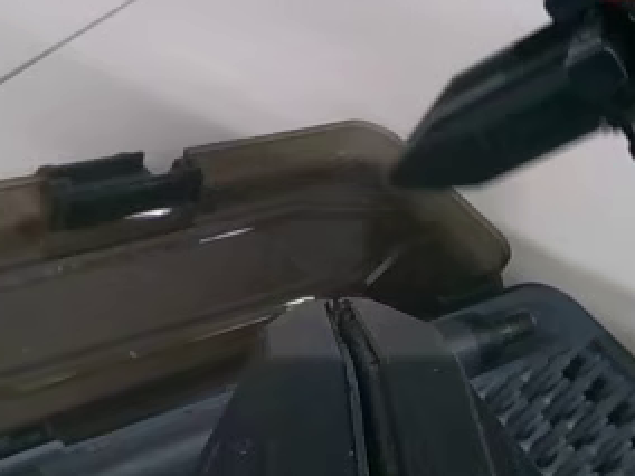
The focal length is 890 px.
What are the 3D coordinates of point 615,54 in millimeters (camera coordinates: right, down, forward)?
(75, -46, 229)

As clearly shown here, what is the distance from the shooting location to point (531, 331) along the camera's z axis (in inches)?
9.76

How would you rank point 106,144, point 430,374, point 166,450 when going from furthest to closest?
point 106,144 → point 166,450 → point 430,374

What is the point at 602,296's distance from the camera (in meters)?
0.30

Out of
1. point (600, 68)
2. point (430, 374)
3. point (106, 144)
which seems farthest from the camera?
point (106, 144)

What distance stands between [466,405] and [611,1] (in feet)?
0.62

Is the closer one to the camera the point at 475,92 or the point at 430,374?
the point at 430,374

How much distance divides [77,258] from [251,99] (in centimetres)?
11.9

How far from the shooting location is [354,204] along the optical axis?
0.29 metres

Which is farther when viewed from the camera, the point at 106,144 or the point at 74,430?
the point at 106,144

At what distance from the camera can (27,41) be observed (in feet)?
1.07

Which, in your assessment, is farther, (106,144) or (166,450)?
(106,144)

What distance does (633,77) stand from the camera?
234mm

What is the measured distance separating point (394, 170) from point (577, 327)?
0.07 m

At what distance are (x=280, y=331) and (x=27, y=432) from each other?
130 millimetres

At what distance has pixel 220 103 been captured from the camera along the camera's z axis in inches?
12.90

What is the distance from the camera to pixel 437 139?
0.26 metres

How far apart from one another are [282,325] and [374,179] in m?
0.22

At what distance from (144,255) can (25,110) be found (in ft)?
0.27

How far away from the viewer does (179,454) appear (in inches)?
7.45

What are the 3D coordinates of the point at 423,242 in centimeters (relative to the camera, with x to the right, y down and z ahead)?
(3.3, 0.2, 28.4)

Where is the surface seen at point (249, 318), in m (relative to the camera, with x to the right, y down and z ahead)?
(-0.019, 0.022, 0.240)

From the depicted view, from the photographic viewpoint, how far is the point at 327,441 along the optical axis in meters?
0.07
